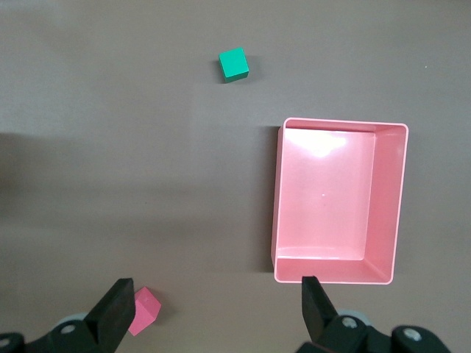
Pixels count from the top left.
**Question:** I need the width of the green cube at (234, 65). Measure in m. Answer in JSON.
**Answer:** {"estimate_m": 0.052}

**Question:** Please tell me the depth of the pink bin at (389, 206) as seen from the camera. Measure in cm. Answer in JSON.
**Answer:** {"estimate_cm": 58.4}

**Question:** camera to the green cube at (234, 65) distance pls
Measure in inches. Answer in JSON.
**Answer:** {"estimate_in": 22.1}

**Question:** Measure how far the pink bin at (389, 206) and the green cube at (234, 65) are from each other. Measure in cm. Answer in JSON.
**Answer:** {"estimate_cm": 42.7}

